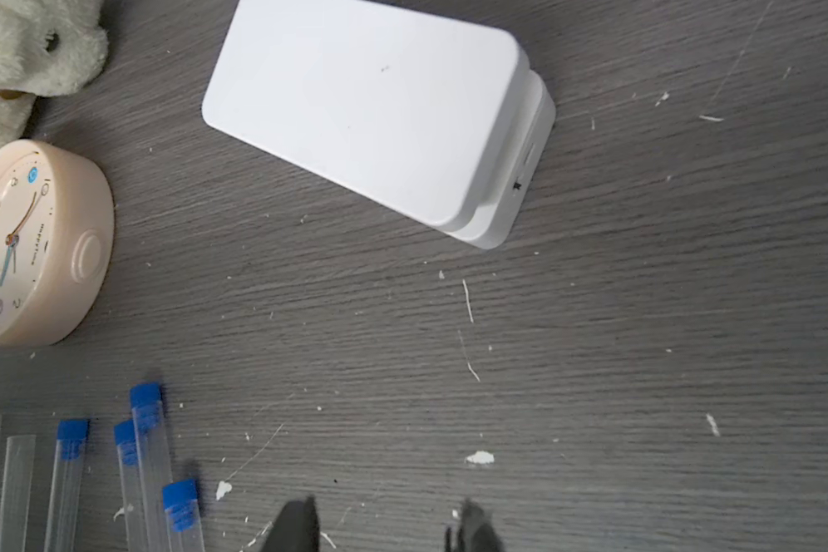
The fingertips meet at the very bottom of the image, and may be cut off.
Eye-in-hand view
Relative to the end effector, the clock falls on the left.
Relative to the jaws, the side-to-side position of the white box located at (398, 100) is 0.3 cm left.
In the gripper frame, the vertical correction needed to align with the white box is 3.1 cm up.
